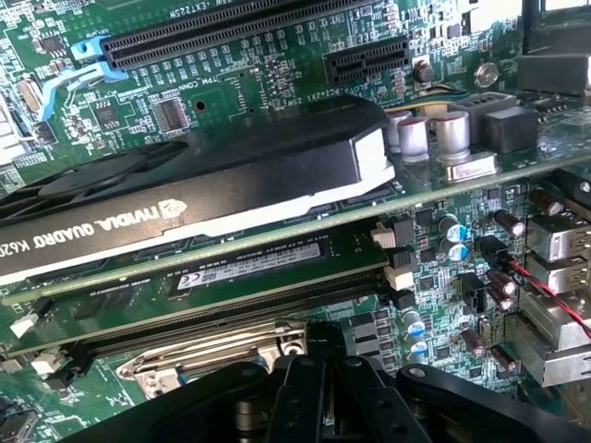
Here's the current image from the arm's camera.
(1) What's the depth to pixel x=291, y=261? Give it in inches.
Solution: 5.0in
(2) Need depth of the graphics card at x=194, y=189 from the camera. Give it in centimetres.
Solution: 6.2cm
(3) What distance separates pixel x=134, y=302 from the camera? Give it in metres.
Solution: 0.131m
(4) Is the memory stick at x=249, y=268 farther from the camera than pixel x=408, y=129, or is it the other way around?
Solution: The memory stick at x=249, y=268
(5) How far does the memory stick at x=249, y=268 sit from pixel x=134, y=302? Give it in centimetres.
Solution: 4.4cm
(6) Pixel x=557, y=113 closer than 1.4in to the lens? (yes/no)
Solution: No
